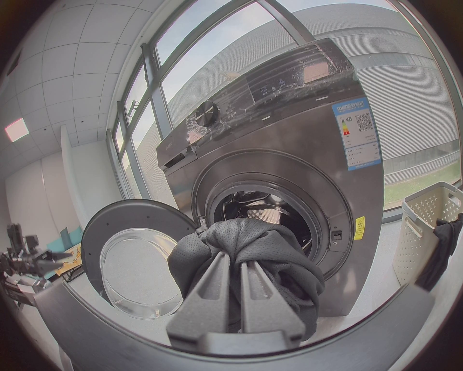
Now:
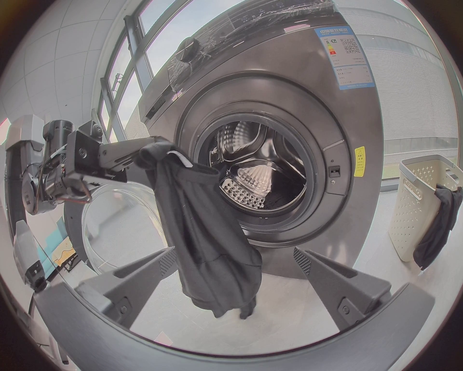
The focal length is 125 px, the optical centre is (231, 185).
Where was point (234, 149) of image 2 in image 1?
[245, 192]
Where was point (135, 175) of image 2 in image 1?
[153, 224]
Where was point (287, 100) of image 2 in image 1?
[298, 176]
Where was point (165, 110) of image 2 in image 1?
[184, 165]
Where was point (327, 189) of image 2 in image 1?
[330, 248]
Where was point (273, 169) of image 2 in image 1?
[280, 213]
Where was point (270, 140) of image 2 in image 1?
hidden
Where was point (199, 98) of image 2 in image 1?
[217, 163]
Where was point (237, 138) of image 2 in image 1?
hidden
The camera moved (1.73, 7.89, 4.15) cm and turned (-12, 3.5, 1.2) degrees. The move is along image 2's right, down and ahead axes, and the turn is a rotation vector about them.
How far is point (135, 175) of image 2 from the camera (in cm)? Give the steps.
Match in image 1: (153, 224)
Lens distortion: too large to triangulate
Depth by eye ≈ 29.7 cm
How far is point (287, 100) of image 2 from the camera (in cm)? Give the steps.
Match in image 1: (298, 176)
Lens distortion: too large to triangulate
Depth by eye ≈ 17.6 cm
